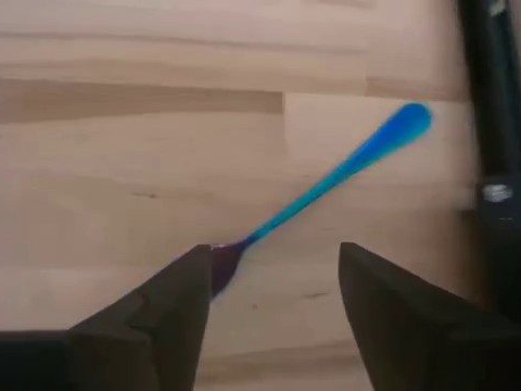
Sweeping the gripper from the image's left edge toward its right edge, which object does it meet first, the blue handle near (345, 168) or the black frame rail near (519, 109)?
the blue handle
From the camera's view, would pushing the blue handle near (345, 168) on its right side make it slide toward the black frame rail near (519, 109)?
no
